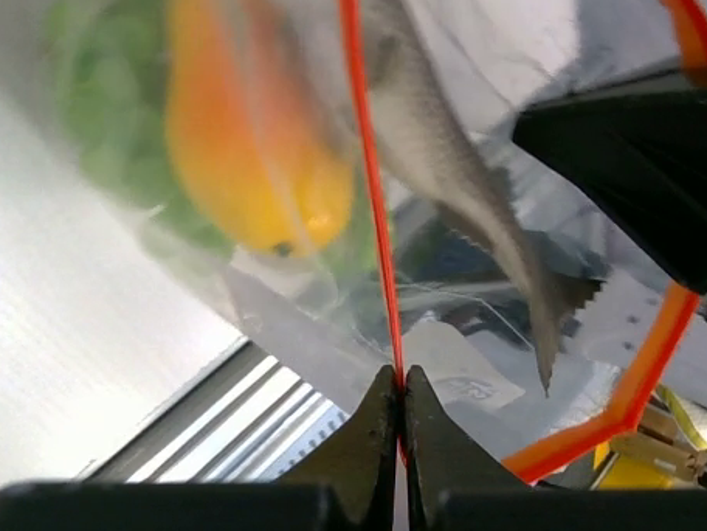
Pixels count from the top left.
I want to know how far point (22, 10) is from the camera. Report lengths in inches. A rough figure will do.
Roughly 11 inches.

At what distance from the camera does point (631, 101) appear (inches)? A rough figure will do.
It's 6 inches away.

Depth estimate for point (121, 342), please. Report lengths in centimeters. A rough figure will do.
Looks like 35 centimeters.

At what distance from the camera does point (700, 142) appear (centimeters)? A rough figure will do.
Point (700, 142) sits about 16 centimeters away.

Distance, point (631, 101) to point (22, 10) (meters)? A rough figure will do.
Straight line: 0.25 meters.

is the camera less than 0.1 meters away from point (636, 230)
no

